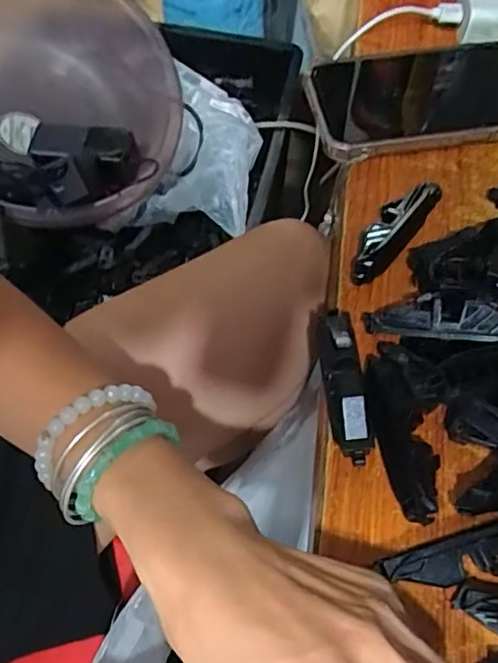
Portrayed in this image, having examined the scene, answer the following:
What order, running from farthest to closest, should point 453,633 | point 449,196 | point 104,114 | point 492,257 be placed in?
1. point 104,114
2. point 449,196
3. point 492,257
4. point 453,633

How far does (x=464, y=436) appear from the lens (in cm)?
27.8

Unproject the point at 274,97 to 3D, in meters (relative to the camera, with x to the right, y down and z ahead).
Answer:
(0.037, -0.340, 0.950)

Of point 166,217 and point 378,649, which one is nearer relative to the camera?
point 378,649

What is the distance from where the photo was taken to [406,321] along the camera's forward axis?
0.968ft

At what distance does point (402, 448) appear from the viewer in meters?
0.271

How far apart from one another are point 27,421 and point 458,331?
0.208m

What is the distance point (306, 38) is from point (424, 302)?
0.731 m

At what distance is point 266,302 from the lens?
1.166 ft

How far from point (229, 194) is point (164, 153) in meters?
0.115

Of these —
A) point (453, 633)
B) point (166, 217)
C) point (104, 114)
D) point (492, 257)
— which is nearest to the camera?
point (453, 633)

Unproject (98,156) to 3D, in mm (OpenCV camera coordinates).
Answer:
(-189, -212, 779)

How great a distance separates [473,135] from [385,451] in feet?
0.723

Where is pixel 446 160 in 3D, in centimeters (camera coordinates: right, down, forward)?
(12.1, -10.1, 38.7)

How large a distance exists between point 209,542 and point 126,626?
0.213 metres

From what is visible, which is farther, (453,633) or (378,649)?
(453,633)

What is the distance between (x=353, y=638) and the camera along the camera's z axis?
173mm

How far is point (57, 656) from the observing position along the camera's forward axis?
15.17 inches

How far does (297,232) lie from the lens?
1.250 feet

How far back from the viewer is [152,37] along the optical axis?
892 mm

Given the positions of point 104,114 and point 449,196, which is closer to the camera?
point 449,196

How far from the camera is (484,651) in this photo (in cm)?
22.7

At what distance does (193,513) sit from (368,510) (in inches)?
3.41
